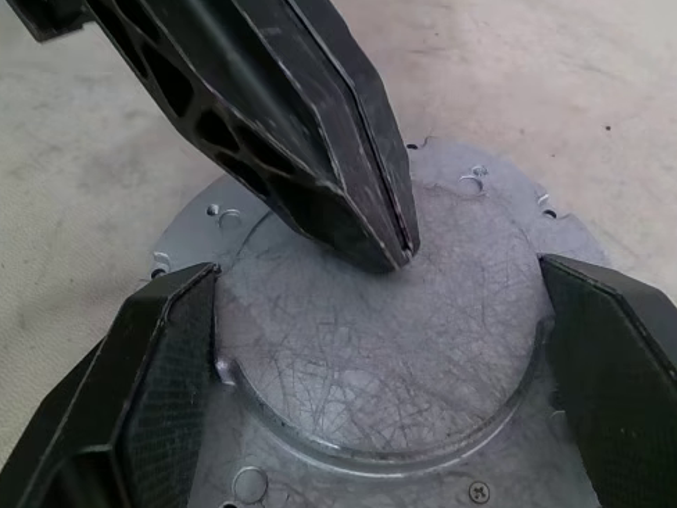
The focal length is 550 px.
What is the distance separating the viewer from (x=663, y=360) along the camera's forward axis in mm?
67

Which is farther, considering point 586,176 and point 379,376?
point 586,176

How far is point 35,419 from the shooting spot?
0.063 meters

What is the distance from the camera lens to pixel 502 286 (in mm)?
100

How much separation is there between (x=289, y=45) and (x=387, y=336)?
1.98 inches

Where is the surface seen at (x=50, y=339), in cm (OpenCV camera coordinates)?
(-6.6, 2.0, 12.5)

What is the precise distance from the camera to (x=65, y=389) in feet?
0.216

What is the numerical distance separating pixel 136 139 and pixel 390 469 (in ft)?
0.387

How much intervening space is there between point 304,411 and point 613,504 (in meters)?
0.045

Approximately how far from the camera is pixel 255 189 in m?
0.091

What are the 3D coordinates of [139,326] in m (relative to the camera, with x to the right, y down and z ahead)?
(-0.026, 0.010, 0.072)

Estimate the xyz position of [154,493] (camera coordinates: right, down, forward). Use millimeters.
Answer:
(-22, 29, 67)

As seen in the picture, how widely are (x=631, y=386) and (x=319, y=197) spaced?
0.050m

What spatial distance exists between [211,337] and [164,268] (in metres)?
0.019

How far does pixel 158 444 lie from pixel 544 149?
0.136 metres

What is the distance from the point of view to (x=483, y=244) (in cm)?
10.5

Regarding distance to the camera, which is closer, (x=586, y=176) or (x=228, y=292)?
(x=228, y=292)

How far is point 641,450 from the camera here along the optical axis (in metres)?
0.069

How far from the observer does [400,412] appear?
8.9cm

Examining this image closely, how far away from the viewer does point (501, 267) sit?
0.102 metres
